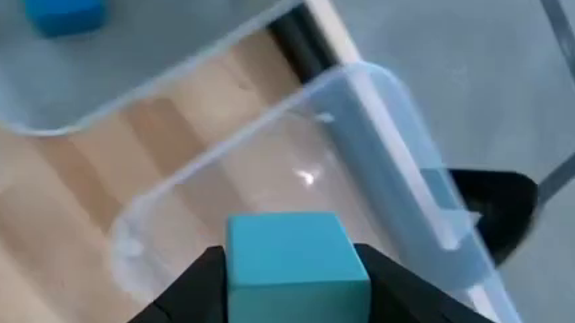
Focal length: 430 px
**Which lies at a shorter distance from the camera: the spot at [76, 219] or the light teal cube at [295, 270]?**
the light teal cube at [295, 270]

**Tell me the distance between the camera and the spot at [100, 283]. Measure in inches.**
8.7in

**What's the 3D distance the spot at [228, 23] to the light teal cube at [295, 270]? Measure in inches.**
7.7in

**What depth would a depth sensor at the camera report for the spot at [152, 172]? Measure in inches.**
9.2in

**Am I right that the spot at [548, 7] is closer to the camera than the spot at [208, 4], or not?**
no

**From the camera's point of view, is the spot at [416, 80] more than 25in away?**
yes

**What is the depth value of the spot at [228, 23]? Measure in inches.**
9.8in

**Next, the distance between the spot at [76, 219] and the spot at [548, 7]. Measure in inches.**
68.8in

